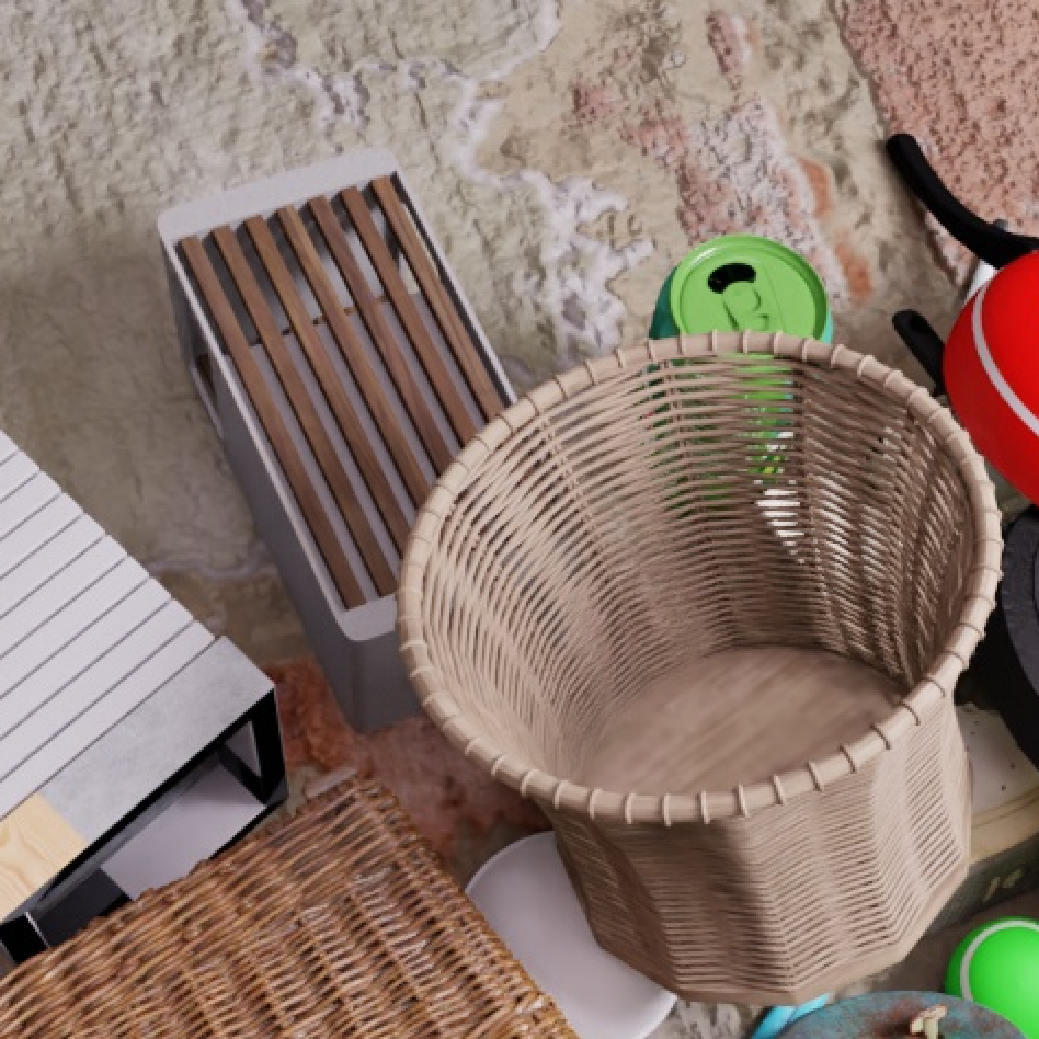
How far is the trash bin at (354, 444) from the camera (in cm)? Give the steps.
Endpoints: (192, 201), (413, 716)
Real span ~ 26.3 cm
Span in the image = sqrt((413 - 192)**2 + (716 - 201)**2) = 560 px
Focal length ~ 2010 px
Depth = focal length * real span / span in the image = 2010 * 26.3 / 560 = 94.4 cm
